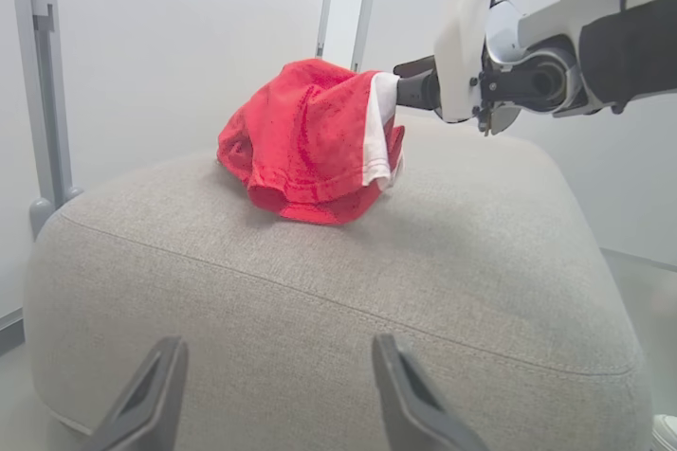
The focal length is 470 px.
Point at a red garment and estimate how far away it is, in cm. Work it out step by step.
Location: (293, 135)
Opposite edges: (255, 205), (374, 91)
Span in the image = sqrt((374 - 255)^2 + (205 - 91)^2) = 165 px
Physical span: about 13.3 cm
Depth = focal length * physical span / span in the image = 470 * 13.3 / 165 = 37.9 cm
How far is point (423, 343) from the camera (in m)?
0.313
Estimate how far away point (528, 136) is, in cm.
126.6
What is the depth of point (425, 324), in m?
0.318
